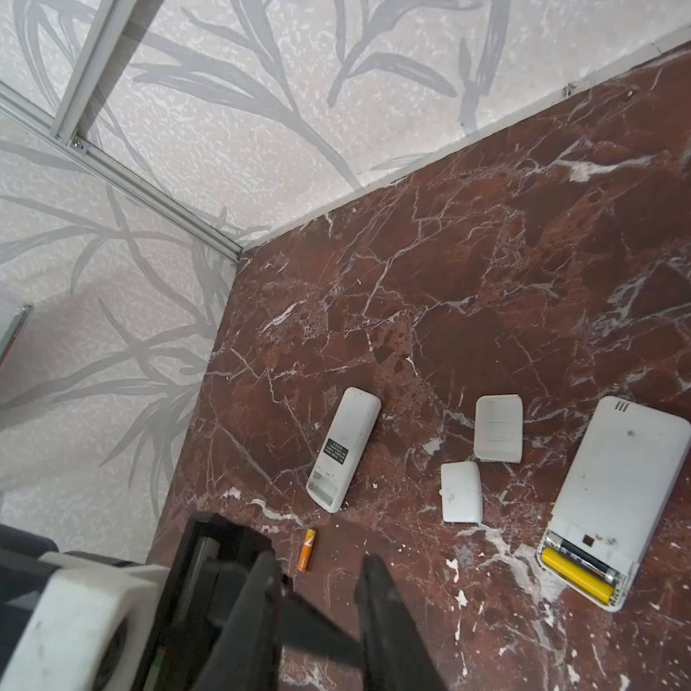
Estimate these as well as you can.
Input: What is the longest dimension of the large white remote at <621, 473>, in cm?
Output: 12.9cm end to end.
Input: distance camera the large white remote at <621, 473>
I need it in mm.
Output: It's roughly 269mm from the lens.
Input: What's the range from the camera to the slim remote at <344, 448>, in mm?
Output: The camera is 454mm from the slim remote at <344, 448>.
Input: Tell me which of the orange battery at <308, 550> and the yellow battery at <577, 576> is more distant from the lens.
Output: My answer is the orange battery.
